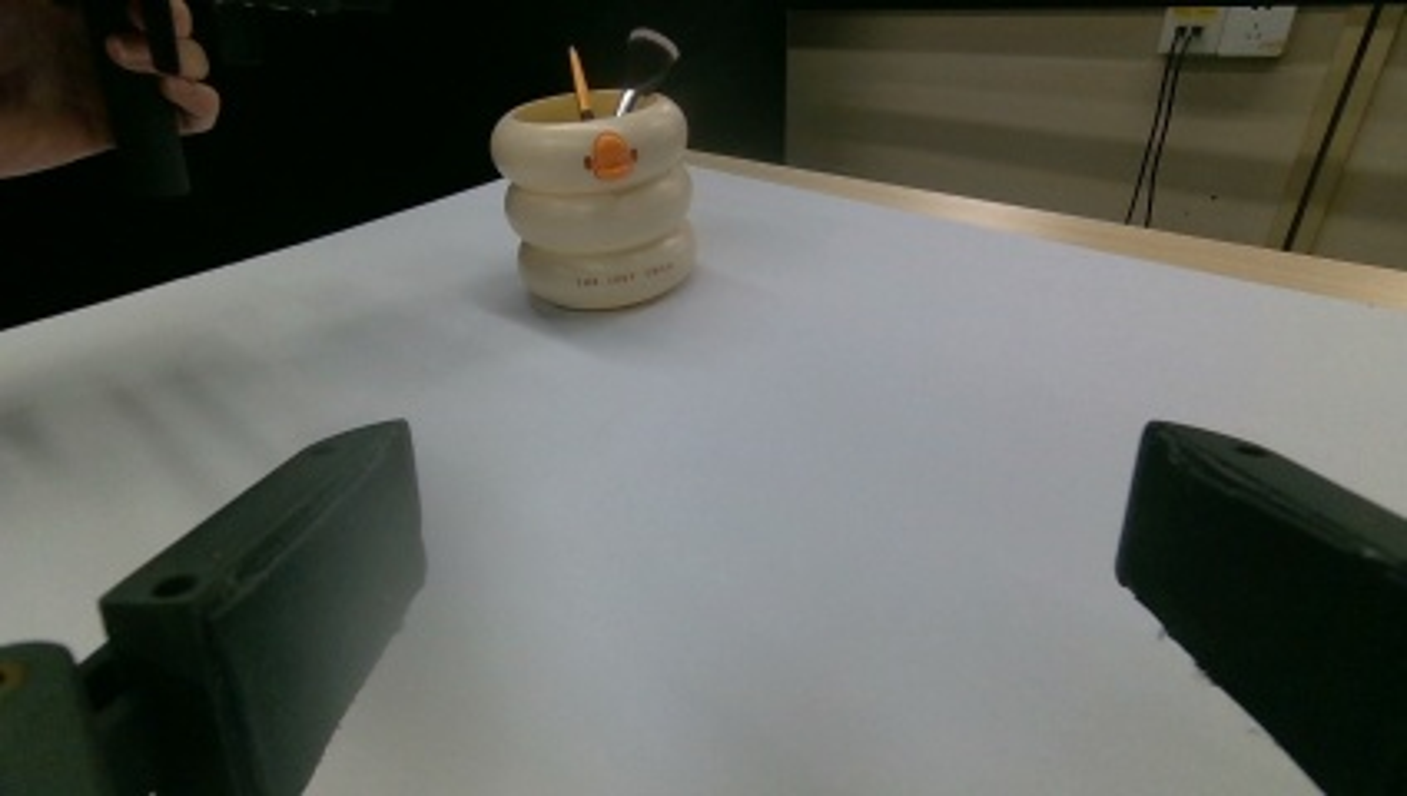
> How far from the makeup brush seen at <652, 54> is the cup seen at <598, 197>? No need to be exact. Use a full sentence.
A string stretched from the cup seen at <598, 197> to the makeup brush seen at <652, 54> would measure 87 millimeters.
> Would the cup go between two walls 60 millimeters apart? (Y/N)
N
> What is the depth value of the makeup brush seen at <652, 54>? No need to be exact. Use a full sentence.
The makeup brush seen at <652, 54> sits 374 millimeters from the camera.
